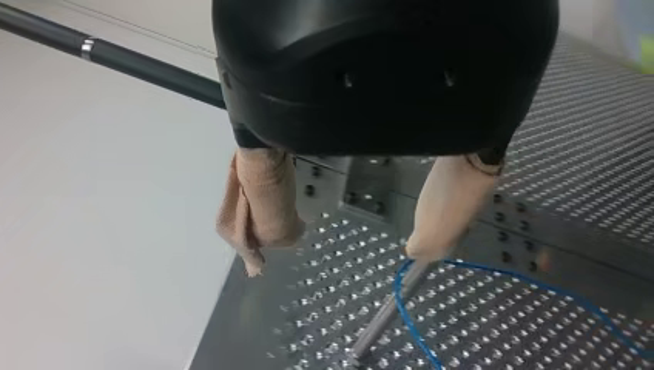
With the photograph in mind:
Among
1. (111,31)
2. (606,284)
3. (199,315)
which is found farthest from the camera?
(111,31)

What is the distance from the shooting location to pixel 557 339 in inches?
16.90

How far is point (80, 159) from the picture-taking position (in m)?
0.404

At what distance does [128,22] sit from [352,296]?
0.467 metres

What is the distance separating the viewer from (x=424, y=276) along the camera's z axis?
27.4 centimetres

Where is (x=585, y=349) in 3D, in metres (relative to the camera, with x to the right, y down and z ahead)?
(0.232, 0.137, 0.432)

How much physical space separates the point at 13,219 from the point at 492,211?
1.495 ft

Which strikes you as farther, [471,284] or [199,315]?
[471,284]

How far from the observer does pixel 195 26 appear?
0.636 metres

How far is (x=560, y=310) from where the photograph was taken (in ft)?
1.499

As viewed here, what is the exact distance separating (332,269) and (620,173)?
52.0 centimetres

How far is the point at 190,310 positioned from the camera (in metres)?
0.340

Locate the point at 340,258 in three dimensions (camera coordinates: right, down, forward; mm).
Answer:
(7, 52, 416)

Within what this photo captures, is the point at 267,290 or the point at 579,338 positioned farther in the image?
the point at 579,338

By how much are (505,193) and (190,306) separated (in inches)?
15.40

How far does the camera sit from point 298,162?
0.487m

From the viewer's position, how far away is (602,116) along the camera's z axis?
81.7 centimetres
